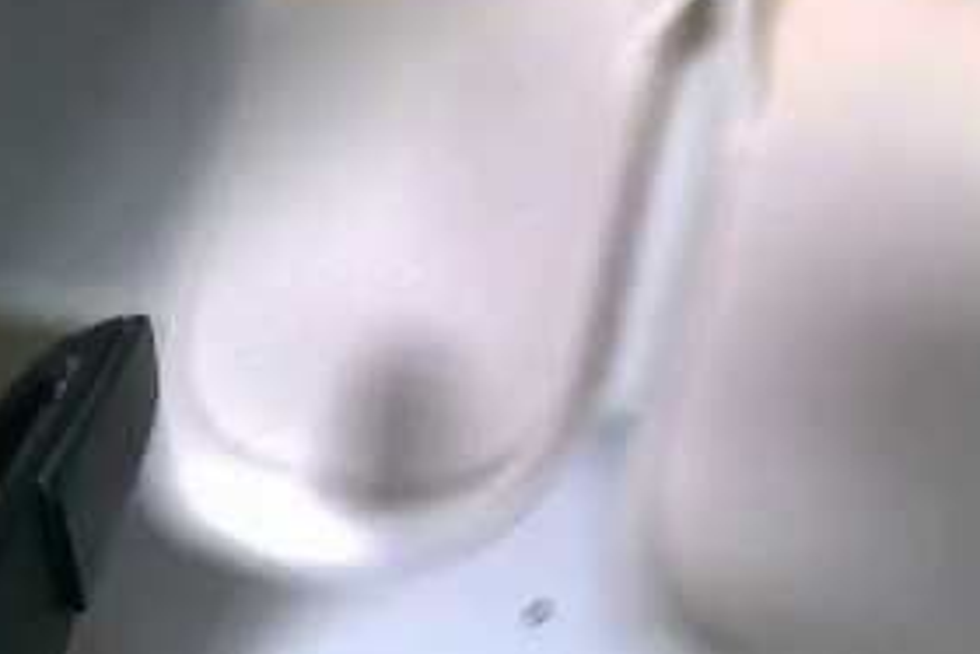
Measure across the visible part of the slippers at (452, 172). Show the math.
Physical size: about 7.2 cm
Edge pixels: (220, 138), (636, 200)
Size in the image = sqrt((636 - 220)^2 + (200 - 138)^2) = 421 px
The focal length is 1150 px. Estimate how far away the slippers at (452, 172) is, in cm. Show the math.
Depth = focal length * physical size / size in the image = 1150 * 7.2 / 421 = 19.7 cm
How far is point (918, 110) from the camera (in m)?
0.197
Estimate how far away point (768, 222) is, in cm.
18.6
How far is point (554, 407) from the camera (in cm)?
17.5
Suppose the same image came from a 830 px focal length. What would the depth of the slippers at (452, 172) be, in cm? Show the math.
Depth = focal length * physical size / size in the image = 830 * 7.2 / 421 = 14.2 cm
